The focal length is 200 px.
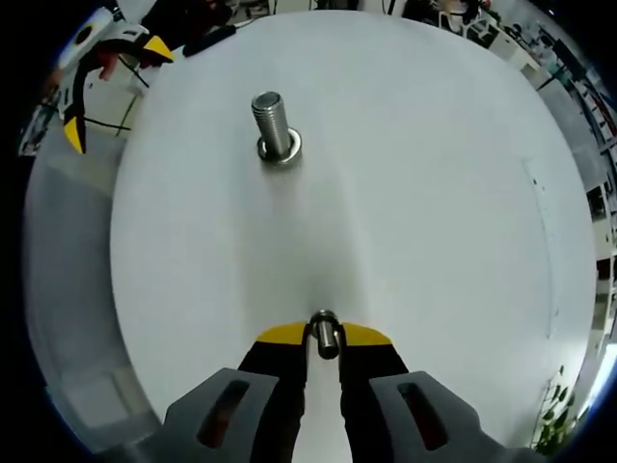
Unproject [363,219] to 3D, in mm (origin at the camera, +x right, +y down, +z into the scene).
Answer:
(37, -13, 152)

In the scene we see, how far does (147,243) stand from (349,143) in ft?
0.695

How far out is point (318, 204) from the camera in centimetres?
15.4

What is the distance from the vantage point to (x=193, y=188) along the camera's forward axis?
158 millimetres

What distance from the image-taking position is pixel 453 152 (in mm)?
164

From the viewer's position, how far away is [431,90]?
181 mm

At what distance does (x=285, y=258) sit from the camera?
147 mm

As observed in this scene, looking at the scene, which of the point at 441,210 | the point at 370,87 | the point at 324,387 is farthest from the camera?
the point at 370,87

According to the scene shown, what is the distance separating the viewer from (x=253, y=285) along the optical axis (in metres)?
0.144

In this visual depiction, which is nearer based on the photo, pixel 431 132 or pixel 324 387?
pixel 324 387

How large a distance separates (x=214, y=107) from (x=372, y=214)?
20.3 cm

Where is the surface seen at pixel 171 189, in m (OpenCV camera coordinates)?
(-0.139, -0.045, 0.158)

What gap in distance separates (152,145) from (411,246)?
0.296 meters

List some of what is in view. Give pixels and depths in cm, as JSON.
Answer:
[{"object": "small bolt", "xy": [325, 331], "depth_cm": 11.0}, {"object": "bench", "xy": [453, 242], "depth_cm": 14.9}]

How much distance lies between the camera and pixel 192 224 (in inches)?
6.00

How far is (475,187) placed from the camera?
0.517 feet

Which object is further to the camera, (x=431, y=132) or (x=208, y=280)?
(x=431, y=132)

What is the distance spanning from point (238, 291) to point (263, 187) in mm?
84
